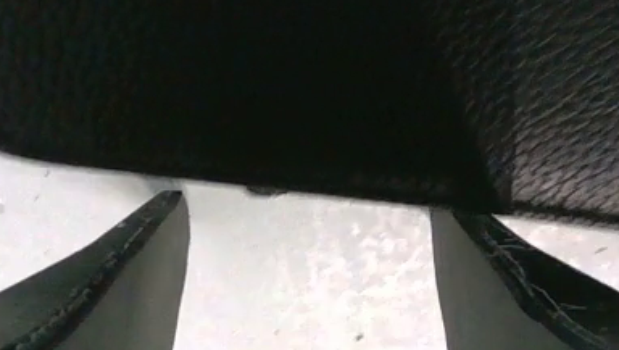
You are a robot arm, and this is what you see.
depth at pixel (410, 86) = 106 millimetres
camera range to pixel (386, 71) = 105 millimetres
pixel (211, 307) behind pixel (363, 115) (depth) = 64 millimetres
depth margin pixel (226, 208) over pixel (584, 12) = 52 millimetres
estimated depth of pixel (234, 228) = 157 millimetres
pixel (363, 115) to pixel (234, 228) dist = 59 millimetres
